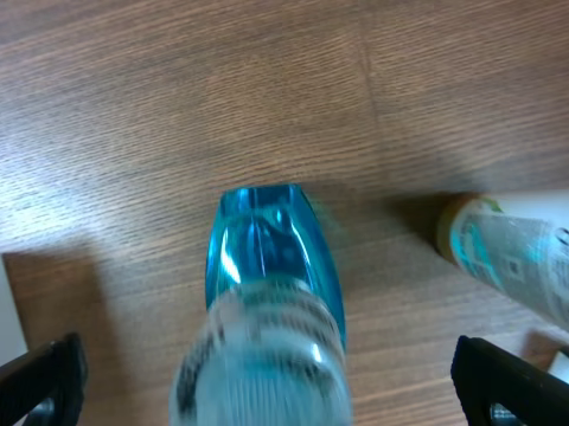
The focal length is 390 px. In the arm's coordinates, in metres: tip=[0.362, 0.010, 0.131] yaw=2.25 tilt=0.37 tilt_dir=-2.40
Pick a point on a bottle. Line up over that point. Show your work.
Bottle: pixel (560, 247)
Where the gripper would land: (285, 255)
Error right in the image ≈ 0.091 m
Error up in the image ≈ 0.022 m
Image right, in the arm's axes = (cos(yaw), sin(yaw)) = (cos(2.25), sin(2.25)) = (-0.628, 0.778)
Image up, in the arm's axes = (-sin(yaw), cos(yaw)) = (-0.778, -0.628)
Move = error right * image right + error up * image up = 0.091 * (-0.628, 0.778) + 0.022 * (-0.778, -0.628) = (-0.074, 0.057) m
New position = tip + move = (0.362, 0.010) + (-0.074, 0.057) = (0.288, 0.067) m
Length of the move = sqrt((-0.074)^2 + 0.057^2) = 0.093 m
Lined up already (within 0.02 m)? 0.093 >= 0.02, so no
